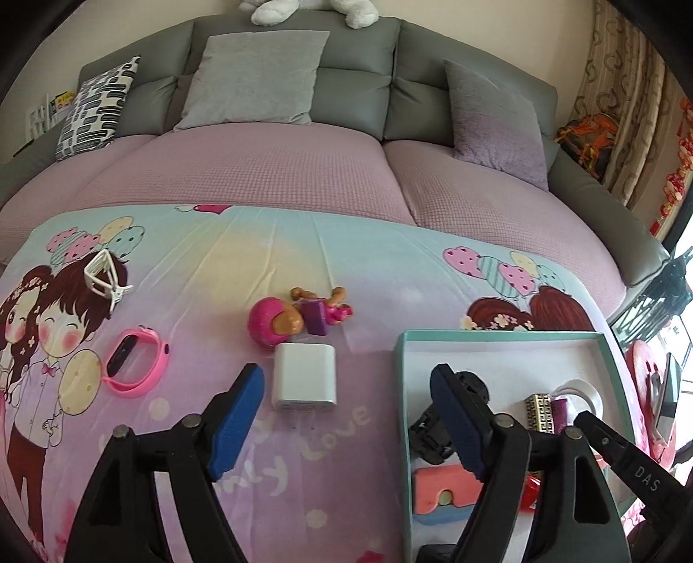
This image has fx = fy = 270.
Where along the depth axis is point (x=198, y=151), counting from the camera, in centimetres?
43.3 cm

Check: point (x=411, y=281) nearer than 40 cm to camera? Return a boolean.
True

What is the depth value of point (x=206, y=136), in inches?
19.3 in

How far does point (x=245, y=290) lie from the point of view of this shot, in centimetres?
22.8 cm

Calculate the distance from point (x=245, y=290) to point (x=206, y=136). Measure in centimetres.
52.5 cm

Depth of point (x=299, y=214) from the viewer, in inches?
12.6 in

